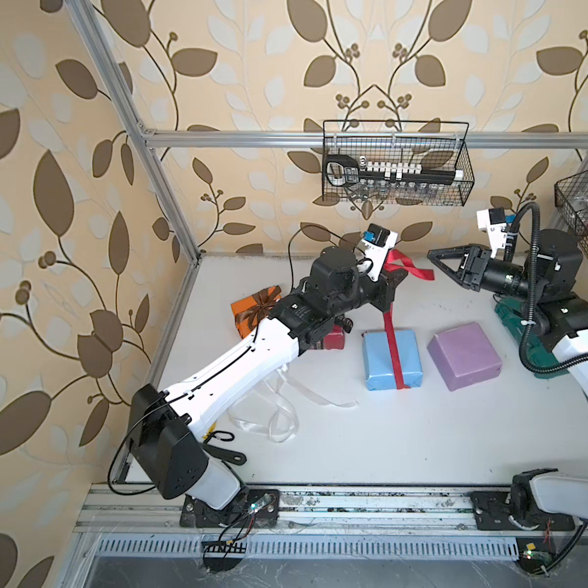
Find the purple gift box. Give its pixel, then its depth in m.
(463, 355), 0.899 m
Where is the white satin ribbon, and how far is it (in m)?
(282, 422), 0.870 m
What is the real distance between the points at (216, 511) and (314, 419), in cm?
30.2
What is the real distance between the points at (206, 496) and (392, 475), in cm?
40.2
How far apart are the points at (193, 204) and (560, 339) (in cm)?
103.5
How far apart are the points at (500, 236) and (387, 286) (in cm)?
21.6
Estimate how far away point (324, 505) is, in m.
0.765
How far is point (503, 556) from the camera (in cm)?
70.4
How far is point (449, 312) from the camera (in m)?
1.075
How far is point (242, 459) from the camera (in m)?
0.813
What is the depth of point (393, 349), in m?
0.788
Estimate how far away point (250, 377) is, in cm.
47.8
